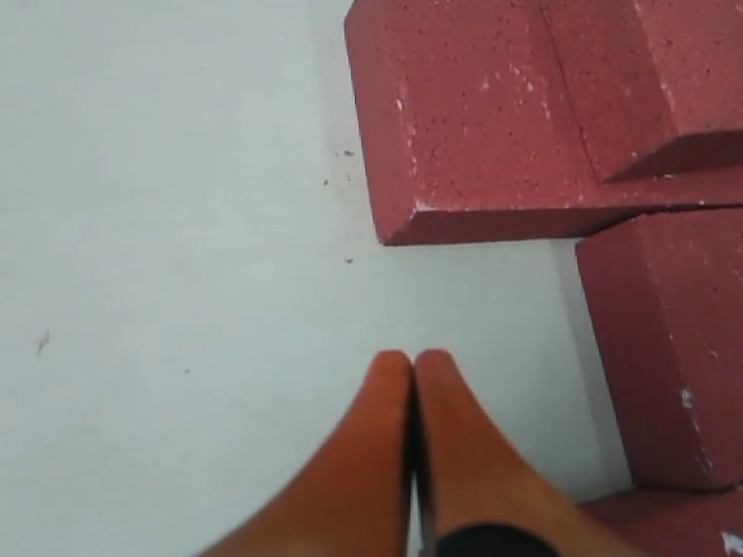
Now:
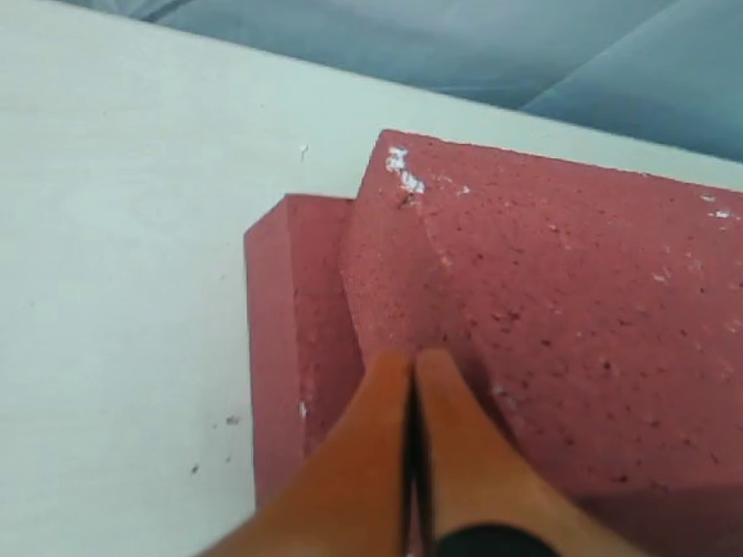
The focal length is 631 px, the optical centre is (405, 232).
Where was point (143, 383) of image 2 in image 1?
[287, 121]
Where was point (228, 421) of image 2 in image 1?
[346, 153]
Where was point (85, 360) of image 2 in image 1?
[246, 102]
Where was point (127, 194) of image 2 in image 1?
out of view
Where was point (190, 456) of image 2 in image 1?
[325, 171]
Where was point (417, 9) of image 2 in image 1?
out of view
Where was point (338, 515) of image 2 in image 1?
on the gripper
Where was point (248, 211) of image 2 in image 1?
[346, 10]
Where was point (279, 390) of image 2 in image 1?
[383, 107]
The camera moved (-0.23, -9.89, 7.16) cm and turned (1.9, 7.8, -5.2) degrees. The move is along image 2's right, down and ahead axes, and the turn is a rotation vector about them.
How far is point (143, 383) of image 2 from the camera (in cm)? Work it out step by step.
Match in image 1: (287, 121)
Lens distortion: small
With the camera's turn undone = (287, 121) rotated by (-1.9, -7.8, 5.2) degrees = (206, 125)
Parallax in y = 125 - 383 = -258 px
Pixels from centre = 125 - 232 = -107 px
Depth = (focal length × move down - pixels from centre × move ahead) / parallax = (631 × (-9.89) - (-107) × 7.16) / (-258) = (-6240.59 - (-766.12)) / (-258) = -5474.47 / (-258) = 21.2 cm
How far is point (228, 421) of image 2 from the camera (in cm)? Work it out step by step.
Match in image 1: (346, 153)
Lens distortion: small
With the camera's turn undone = (346, 153) rotated by (-1.9, -7.8, 5.2) degrees = (265, 164)
Parallax in y = 164 - 421 = -257 px
Pixels from centre = 164 - 232 = -68 px
Depth = (focal length × move down - pixels from centre × move ahead) / parallax = (631 × (-9.89) - (-68) × 7.16) / (-257) = (-6240.59 - (-486.88)) / (-257) = -5753.71 / (-257) = 22.4 cm
